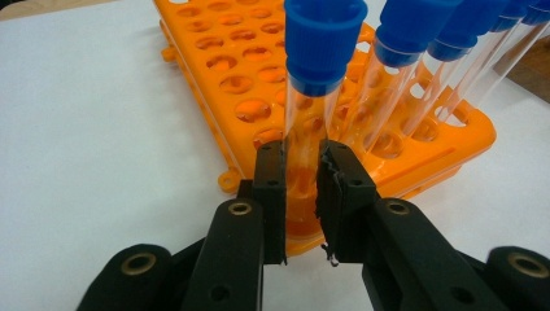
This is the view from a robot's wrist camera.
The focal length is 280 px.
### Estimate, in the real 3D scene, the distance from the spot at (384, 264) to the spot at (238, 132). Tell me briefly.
Approximately 3.4 inches.

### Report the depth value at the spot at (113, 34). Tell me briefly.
Approximately 10.6 inches.

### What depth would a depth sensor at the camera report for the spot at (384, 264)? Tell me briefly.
Its depth is about 2.6 inches.

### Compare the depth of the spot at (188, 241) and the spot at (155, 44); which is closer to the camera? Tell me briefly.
I'd say the spot at (188, 241).

